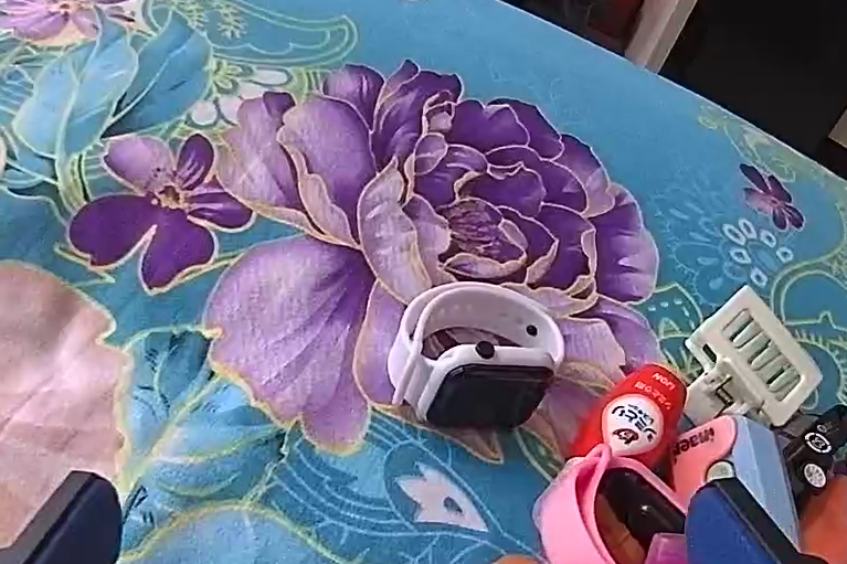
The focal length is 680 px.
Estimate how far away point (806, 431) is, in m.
0.217
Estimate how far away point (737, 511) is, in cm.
9.4
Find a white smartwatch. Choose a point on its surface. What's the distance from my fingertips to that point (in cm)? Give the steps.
Where the fingertips would meet: pixel (397, 456), depth ≈ 13.1 cm
White smartwatch: pixel (493, 380), depth ≈ 19.8 cm
Forward = object depth − fingertip depth = 19.8 − 13.1 = 6.7 cm
Right of the fingertips ≈ 2.8 cm
Down from the fingertips ≈ -0.5 cm
Total distance = √(forward² + right² + down²) = √(6.7² + 2.8² + (-0.5)²) = 7.3 cm
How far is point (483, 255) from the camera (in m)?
0.266
